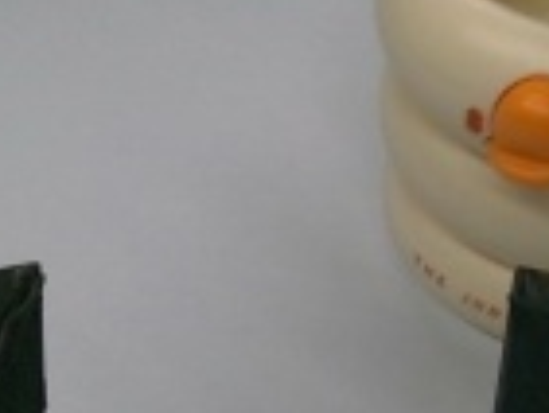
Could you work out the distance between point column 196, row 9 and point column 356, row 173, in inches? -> about 4.4 in
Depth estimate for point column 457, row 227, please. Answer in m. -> about 0.204 m
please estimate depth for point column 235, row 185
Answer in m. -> about 0.279 m
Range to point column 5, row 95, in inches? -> about 12.9 in
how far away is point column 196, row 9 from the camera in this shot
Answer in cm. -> about 34.1 cm
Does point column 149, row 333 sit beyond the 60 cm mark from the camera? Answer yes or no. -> no
